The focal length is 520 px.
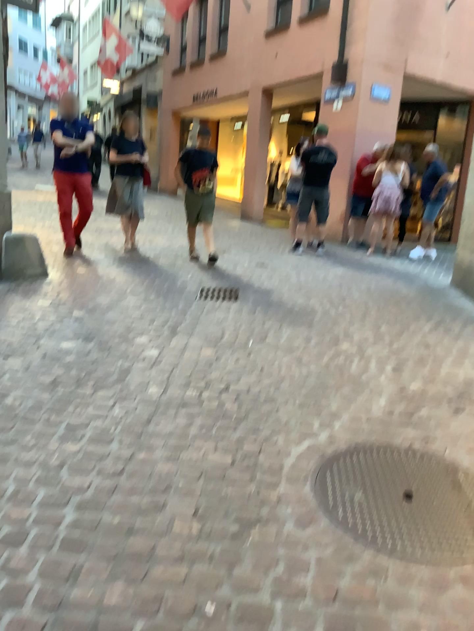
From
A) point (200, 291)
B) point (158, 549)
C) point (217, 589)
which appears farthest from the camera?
point (200, 291)

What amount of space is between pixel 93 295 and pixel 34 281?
67 cm

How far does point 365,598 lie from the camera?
59.2 inches

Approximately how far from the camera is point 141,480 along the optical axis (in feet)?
6.59

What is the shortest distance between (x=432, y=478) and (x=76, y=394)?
170 cm

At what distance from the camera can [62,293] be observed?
4.36m

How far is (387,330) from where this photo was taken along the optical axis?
13.2 feet

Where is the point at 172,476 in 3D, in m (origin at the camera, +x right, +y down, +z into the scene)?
(-0.25, 0.66, 2.06)

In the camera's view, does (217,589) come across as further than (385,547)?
No

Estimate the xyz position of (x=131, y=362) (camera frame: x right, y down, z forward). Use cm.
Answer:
(-63, 32, 312)

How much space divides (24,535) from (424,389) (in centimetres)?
218

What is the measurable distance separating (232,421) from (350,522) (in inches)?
32.6

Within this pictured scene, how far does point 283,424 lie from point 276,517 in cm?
70

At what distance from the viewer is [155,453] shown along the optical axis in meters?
2.19

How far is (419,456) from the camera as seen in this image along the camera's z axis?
7.48 ft

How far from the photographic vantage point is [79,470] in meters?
2.04

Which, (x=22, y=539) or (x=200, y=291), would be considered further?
(x=200, y=291)

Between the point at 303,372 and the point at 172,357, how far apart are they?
81 cm

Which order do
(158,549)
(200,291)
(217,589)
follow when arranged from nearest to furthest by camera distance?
(217,589)
(158,549)
(200,291)

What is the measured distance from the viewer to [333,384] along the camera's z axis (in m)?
2.98

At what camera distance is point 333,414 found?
2.63 metres

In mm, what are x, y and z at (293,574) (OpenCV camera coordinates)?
(173, 799, 1575)

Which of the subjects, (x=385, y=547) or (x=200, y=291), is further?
(x=200, y=291)
